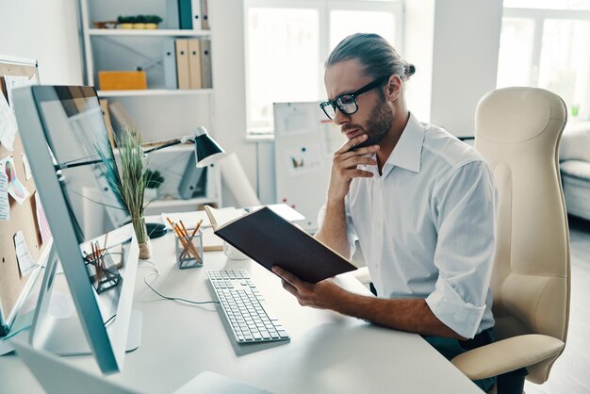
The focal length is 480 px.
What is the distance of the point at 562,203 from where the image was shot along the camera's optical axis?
126 cm

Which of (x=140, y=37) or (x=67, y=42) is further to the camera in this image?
(x=140, y=37)

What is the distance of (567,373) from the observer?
84.2 inches

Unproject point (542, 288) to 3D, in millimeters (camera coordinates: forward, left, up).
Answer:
(1227, -630, -234)

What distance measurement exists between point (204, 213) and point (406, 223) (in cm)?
97

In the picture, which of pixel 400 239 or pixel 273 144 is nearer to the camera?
pixel 400 239

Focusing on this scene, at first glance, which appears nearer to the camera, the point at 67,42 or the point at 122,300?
the point at 122,300

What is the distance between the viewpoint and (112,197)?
1046 millimetres

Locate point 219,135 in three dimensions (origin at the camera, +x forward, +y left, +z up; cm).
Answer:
(362, 57, 46)

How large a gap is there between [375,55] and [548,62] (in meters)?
4.26

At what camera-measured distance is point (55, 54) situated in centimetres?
223

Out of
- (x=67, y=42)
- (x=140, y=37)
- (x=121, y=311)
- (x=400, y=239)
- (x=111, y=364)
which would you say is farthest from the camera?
(x=140, y=37)

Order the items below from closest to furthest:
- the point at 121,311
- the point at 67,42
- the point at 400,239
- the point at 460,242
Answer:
the point at 121,311 < the point at 460,242 < the point at 400,239 < the point at 67,42

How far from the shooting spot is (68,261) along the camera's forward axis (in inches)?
24.6

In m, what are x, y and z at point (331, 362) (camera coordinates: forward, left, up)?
(0.92, -0.07, -0.32)

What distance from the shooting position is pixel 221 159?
3455mm

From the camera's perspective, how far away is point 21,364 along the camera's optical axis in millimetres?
922

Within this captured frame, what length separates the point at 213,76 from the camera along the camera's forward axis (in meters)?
3.16

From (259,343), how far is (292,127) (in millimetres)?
2757

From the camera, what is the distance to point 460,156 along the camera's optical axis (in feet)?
3.95

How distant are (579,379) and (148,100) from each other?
10.0 feet

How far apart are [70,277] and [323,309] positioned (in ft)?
2.13

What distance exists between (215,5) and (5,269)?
2.83 meters
